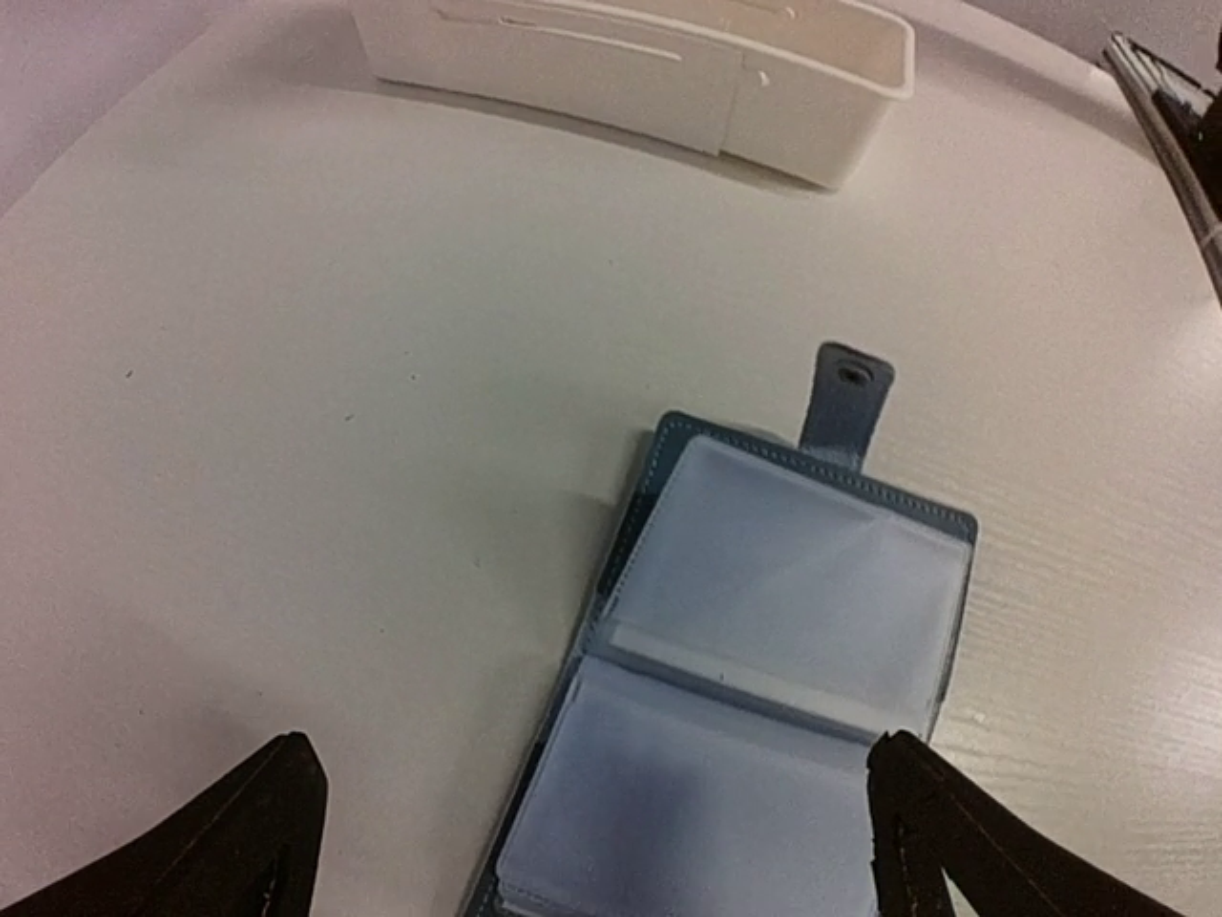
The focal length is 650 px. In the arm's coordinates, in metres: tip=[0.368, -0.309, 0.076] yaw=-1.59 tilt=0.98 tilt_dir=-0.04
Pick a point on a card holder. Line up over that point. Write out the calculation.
Card holder: pixel (770, 625)
Where the gripper would land: (582, 789)
Gap right in the picture: about 0.049 m
Gap up in the picture: about 0.042 m
Picture right, in the arm's axes = (cos(yaw), sin(yaw)) = (cos(-1.59), sin(-1.59)) = (-0.019, -1.000)
Picture up, in the arm's axes = (-sin(yaw), cos(yaw)) = (1.000, -0.019)
Move = gap right * picture right + gap up * picture up = 0.049 * (-0.019, -1.000) + 0.042 * (1.000, -0.019) = (0.041, -0.050) m
Target = tip + move = (0.368, -0.309) + (0.041, -0.050) = (0.409, -0.359) m
Distance to move = sqrt(0.041^2 + (-0.050)^2) = 0.065 m
Lined up before the move (within 0.02 m)? 0.065 >= 0.02, so no
